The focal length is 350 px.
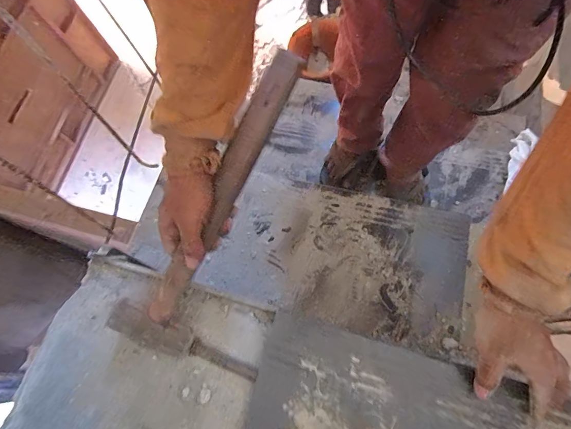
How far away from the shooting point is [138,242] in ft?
2.216

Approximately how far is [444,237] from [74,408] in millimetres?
646

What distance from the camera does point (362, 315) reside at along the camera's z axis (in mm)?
625

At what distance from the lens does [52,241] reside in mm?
2108

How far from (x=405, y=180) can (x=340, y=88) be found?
0.308 metres

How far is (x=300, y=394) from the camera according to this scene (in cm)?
40.3

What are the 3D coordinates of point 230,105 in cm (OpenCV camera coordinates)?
(-5.8, -11.5, 37.3)

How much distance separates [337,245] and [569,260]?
400mm

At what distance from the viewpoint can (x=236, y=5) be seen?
1.099 feet

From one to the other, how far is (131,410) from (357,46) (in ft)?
1.925

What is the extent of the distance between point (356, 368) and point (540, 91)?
1.119 metres

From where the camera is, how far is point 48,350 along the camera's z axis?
0.448 m

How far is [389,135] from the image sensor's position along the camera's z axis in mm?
846

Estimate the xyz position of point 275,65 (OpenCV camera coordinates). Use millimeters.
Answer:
(-11, -164, 390)

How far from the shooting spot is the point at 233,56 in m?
0.355

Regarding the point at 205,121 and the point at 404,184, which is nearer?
the point at 205,121

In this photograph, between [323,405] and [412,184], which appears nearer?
[323,405]

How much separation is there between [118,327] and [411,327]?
471 mm

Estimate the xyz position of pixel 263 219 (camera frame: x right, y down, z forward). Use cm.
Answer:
(-4.3, 1.0, 70.7)

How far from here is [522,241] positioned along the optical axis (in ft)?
1.084

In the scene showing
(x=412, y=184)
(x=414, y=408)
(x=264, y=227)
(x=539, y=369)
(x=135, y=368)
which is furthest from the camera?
(x=412, y=184)

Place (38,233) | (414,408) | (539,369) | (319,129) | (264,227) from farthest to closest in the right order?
(38,233) > (319,129) > (264,227) > (414,408) > (539,369)
